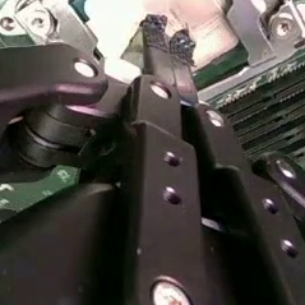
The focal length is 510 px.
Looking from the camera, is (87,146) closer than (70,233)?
No

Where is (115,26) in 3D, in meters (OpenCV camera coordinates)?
(-0.013, -0.043, 0.169)

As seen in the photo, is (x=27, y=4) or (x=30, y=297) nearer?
(x=30, y=297)

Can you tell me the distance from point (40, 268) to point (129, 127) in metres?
0.042

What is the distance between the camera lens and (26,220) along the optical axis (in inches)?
2.95

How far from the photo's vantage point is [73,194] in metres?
0.084

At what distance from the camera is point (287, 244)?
0.293ft

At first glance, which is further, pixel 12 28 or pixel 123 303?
pixel 12 28

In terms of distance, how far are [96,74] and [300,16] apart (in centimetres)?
9.4

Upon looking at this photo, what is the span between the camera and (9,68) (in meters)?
0.097

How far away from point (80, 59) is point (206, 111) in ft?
0.114

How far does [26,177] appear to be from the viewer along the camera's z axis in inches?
4.20

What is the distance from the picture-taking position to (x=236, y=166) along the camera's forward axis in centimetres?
10.8

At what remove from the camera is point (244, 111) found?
19.6cm

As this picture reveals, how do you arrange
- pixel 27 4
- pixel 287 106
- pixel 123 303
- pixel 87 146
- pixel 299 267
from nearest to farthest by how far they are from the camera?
1. pixel 123 303
2. pixel 299 267
3. pixel 87 146
4. pixel 27 4
5. pixel 287 106

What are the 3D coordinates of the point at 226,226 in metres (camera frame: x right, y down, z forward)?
(0.013, 0.013, 0.097)

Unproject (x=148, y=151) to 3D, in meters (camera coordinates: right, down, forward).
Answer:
(-0.001, 0.000, 0.092)

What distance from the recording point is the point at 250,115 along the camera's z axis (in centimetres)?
19.8

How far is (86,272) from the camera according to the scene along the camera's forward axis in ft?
0.237

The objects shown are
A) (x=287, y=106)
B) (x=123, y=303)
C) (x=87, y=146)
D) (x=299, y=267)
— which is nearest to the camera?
(x=123, y=303)

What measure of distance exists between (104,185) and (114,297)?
1.06 inches

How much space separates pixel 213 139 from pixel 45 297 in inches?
2.41

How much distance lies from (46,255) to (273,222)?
0.042 meters
